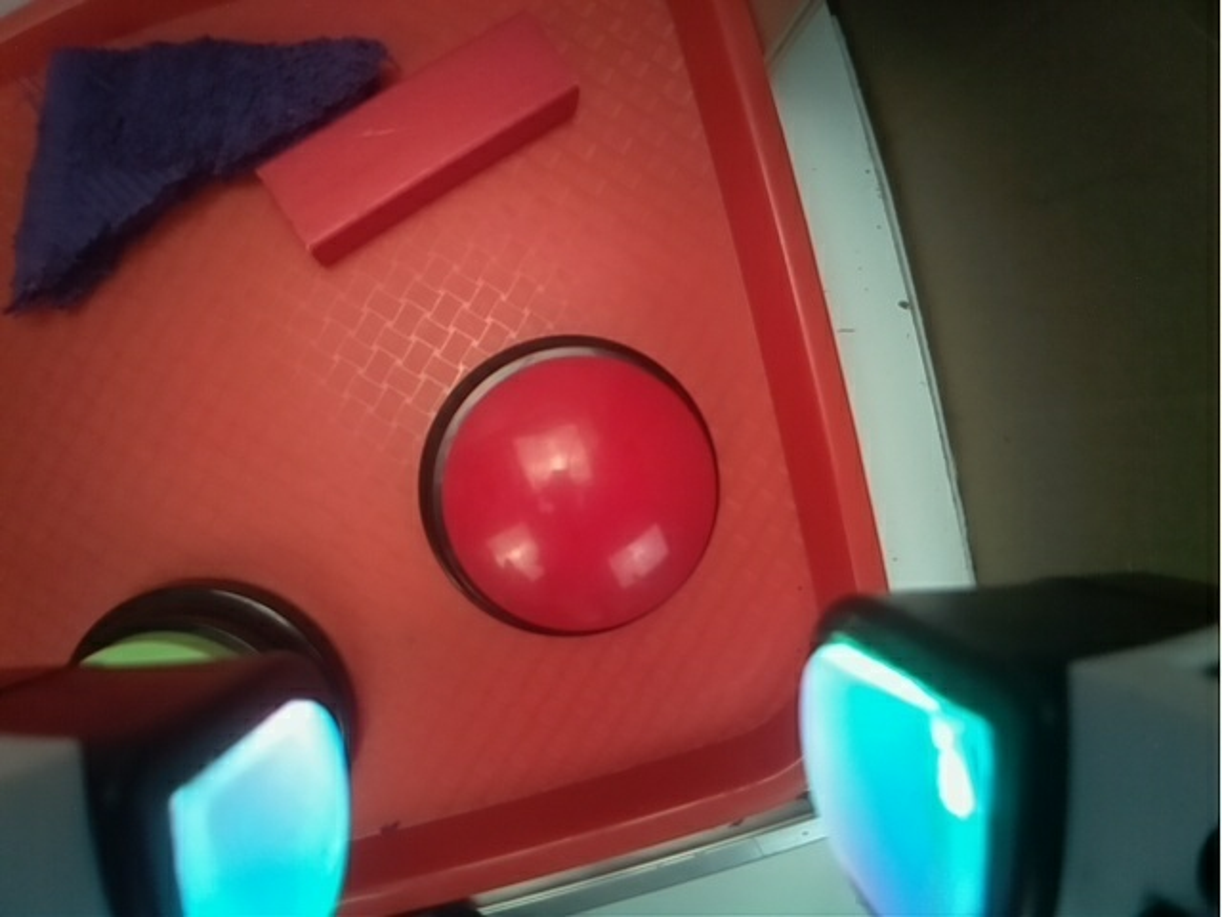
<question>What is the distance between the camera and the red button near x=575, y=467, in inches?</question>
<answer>6.1 in.</answer>
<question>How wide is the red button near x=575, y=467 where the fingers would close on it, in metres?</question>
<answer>0.073 m.</answer>
